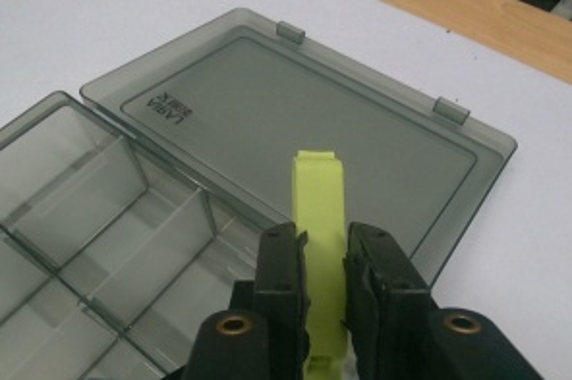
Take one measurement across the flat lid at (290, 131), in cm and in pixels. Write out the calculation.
Actual size: about 20.5 cm
Opposite edges: (138, 59), (471, 217)
Apparent size = sqrt((471 - 138)^2 + (217 - 59)^2) = 369 px
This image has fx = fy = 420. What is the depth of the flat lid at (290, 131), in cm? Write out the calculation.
Distance = focal length * actual size / apparent size = 420 * 20.5 / 369 = 23.3 cm
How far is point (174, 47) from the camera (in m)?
0.254
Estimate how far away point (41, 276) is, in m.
0.197
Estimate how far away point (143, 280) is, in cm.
17.8
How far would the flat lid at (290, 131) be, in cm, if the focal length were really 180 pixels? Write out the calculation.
Distance = focal length * actual size / apparent size = 180 * 20.5 / 369 = 10.0 cm
